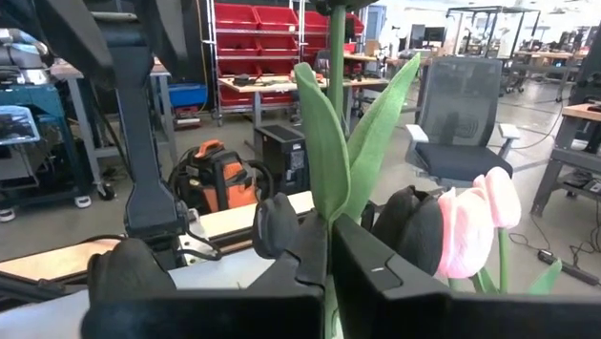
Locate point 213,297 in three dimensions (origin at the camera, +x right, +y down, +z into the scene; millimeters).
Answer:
(-10, 14, 35)

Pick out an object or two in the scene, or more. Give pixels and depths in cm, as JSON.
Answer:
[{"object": "leaves", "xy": [324, 140], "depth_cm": 10.1}]

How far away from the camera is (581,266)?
1.808 meters

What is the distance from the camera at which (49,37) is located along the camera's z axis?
108 millimetres

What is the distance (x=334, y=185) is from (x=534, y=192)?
324.6 centimetres

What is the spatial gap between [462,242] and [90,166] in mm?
2832

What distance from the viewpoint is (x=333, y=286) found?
3.67 inches

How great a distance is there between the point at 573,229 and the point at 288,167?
2060 millimetres

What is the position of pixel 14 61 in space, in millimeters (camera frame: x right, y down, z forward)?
(-1727, -651, 1855)

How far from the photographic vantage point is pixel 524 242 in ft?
6.604

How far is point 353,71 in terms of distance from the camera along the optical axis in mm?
3724

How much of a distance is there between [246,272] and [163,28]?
483 millimetres

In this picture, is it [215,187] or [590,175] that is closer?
[215,187]

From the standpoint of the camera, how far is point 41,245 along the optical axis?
183.0cm

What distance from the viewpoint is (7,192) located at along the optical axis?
212.8 cm

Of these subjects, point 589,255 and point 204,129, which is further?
point 204,129

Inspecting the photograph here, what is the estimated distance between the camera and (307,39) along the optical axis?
421.7cm

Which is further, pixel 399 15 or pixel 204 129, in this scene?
pixel 204 129
